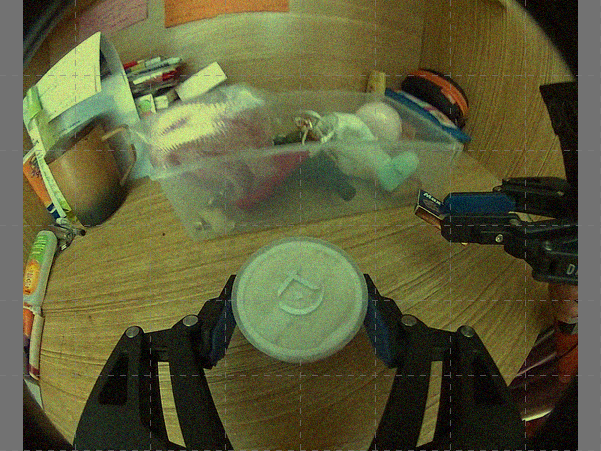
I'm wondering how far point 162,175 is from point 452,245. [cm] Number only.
24.1
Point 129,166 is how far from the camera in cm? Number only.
19.1
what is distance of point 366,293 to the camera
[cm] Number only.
9.5
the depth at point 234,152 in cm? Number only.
11.5
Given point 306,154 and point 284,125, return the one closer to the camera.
point 306,154
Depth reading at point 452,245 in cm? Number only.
16.6
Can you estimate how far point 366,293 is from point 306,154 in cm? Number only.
8.8
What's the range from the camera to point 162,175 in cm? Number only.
10.8
